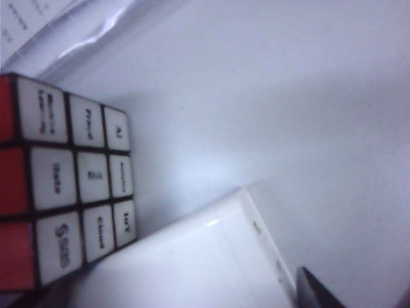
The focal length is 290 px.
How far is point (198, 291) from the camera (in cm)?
8.1
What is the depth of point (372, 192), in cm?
11.0
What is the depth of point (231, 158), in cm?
12.0
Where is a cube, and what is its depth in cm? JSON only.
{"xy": [70, 179], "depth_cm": 9.2}
